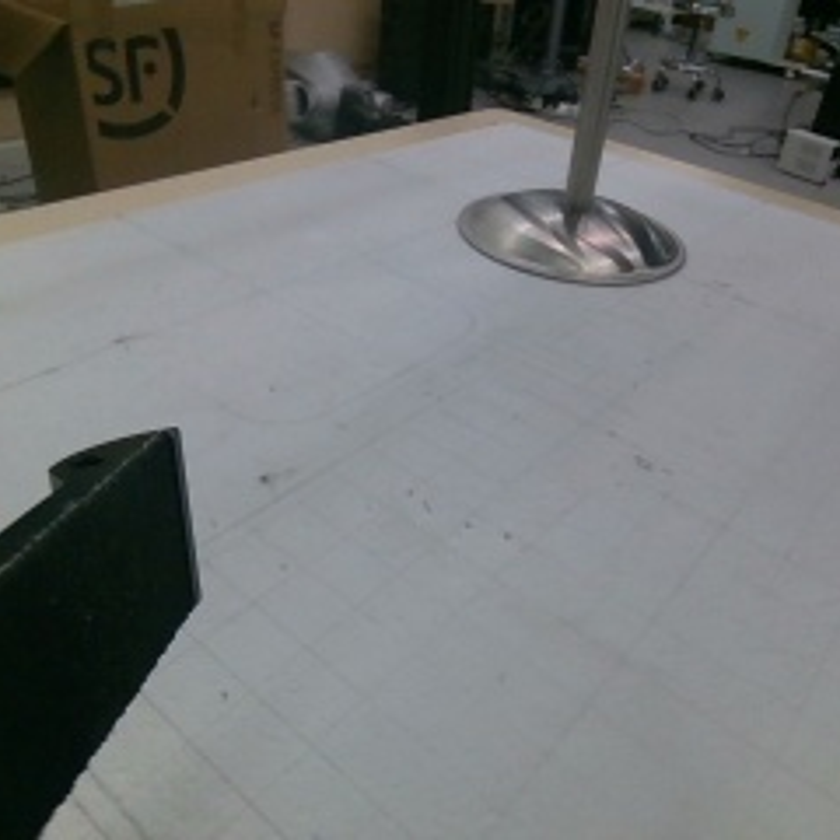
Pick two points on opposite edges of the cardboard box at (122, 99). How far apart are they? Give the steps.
Real size ~ 55.2 cm
Opposite edges: (19, 99), (281, 99)
Size in the image = 281 - 19 = 262 px
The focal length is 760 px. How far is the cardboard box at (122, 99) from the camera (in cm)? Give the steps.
Distance = focal length * real size / size in the image = 760 * 55.2 / 262 = 160.1 cm
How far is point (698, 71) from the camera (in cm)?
389.6
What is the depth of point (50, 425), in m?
0.289
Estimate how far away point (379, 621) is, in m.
0.230
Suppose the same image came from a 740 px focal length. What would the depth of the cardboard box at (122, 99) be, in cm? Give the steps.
Distance = focal length * real size / size in the image = 740 * 55.2 / 262 = 155.9 cm
